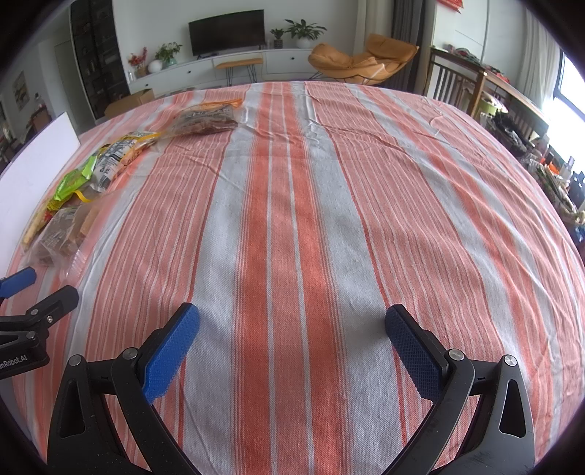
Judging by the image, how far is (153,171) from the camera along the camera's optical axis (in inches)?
7.74

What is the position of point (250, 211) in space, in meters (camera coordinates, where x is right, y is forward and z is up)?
(-0.028, 0.158, 0.021)

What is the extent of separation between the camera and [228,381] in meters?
0.092

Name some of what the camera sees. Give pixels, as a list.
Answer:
- snacks (73, 205)

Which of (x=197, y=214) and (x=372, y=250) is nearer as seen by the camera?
(x=372, y=250)

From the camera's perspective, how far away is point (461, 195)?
6.66 inches

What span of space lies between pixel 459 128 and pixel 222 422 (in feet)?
1.613

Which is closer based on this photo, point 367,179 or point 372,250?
point 372,250

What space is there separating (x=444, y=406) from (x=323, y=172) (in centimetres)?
17.9

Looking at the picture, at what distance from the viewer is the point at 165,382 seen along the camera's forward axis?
66 millimetres

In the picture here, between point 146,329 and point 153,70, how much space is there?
10.282ft

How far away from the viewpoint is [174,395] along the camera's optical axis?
0.278 feet

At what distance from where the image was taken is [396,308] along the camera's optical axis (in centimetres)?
9.9

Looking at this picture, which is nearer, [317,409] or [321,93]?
[317,409]

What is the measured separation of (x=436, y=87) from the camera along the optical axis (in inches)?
54.06

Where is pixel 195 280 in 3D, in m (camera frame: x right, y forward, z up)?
(-0.056, 0.126, -0.023)

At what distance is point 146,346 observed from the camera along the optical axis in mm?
67

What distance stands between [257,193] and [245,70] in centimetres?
257.4
